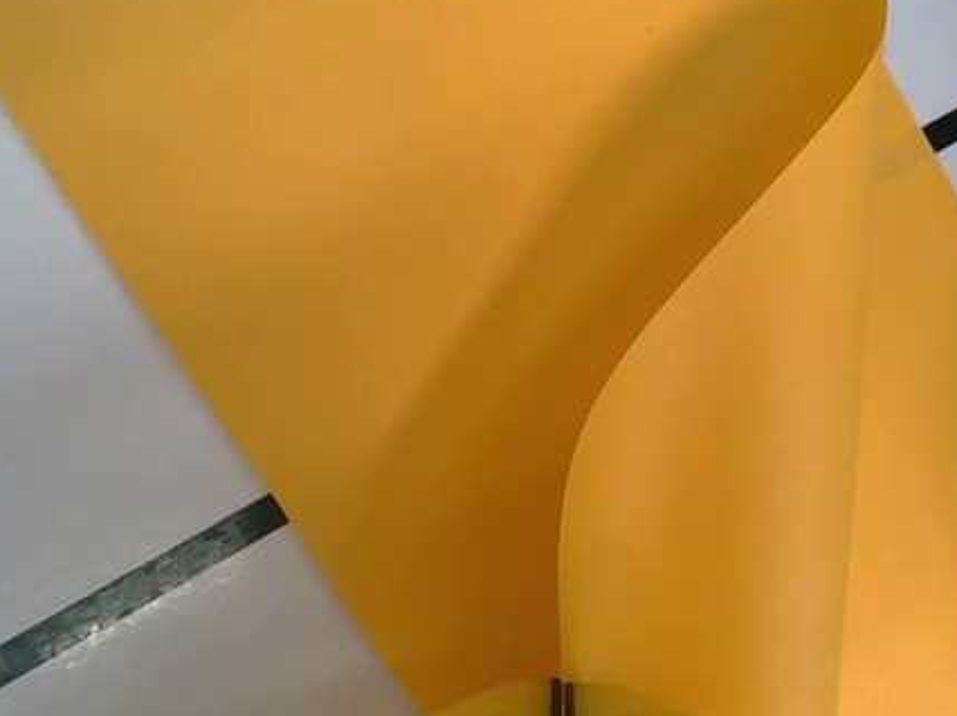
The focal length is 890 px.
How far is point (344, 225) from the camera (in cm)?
10.2
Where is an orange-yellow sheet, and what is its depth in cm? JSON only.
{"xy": [517, 185], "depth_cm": 10.6}
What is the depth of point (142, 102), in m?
0.097
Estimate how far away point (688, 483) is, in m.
0.099
